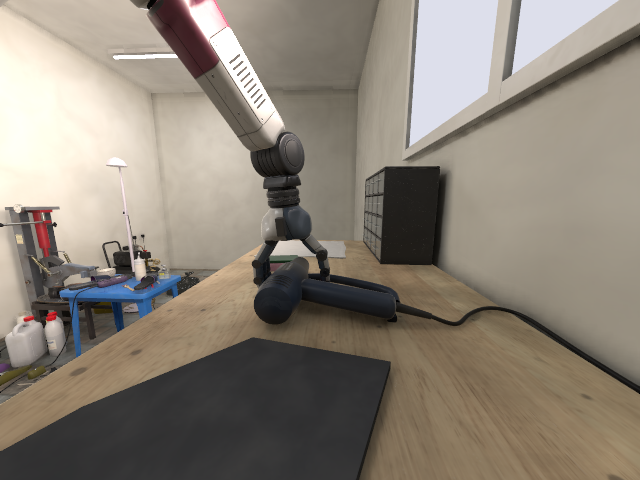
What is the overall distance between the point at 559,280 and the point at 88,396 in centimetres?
61.0

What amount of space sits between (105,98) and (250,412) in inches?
149.65

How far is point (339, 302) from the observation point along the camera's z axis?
1.253 feet

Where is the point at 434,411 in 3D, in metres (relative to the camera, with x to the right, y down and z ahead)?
(0.109, 0.163, 0.217)

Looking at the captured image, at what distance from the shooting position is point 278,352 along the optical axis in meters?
0.28

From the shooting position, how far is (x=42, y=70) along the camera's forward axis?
79.72 inches

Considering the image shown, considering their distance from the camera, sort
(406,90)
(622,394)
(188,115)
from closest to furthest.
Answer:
(622,394)
(406,90)
(188,115)

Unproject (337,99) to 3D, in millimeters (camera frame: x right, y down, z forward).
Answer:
(240, -1927, 3121)

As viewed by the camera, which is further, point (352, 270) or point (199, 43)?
point (352, 270)

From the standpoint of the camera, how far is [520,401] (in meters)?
0.23

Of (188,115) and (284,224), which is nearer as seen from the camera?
(284,224)

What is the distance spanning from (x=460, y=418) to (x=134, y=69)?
397.6 centimetres

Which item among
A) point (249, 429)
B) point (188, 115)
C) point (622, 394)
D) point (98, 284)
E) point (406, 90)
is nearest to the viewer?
point (249, 429)

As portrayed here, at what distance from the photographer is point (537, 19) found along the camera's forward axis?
372 mm

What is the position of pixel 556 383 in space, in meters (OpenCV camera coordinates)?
(0.261, 0.158, 0.251)

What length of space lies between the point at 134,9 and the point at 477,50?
265.2 cm

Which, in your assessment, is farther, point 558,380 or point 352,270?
point 352,270

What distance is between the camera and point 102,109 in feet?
8.39

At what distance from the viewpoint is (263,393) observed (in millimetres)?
224

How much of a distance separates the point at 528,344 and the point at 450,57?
747 mm

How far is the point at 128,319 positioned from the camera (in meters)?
2.13

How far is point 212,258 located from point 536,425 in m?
3.89

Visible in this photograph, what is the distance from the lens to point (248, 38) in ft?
7.01
